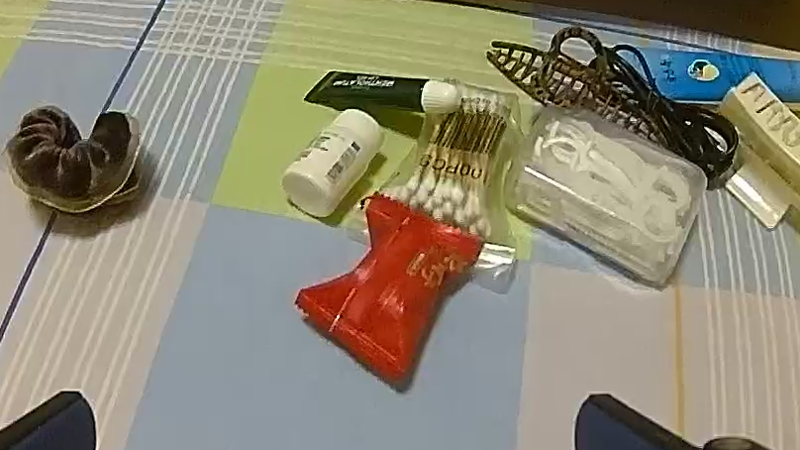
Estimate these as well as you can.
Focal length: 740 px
**To widen the gap between the dark scrunchie and the dark tube, which way in the picture should the dark scrunchie be slid, right or left?**
Left.

**An instruction says 'move ___ from the small white bottle at <333, 162> to reach the dark scrunchie' in the camera's view. Which word would make it wrong, left or right?**
Right.

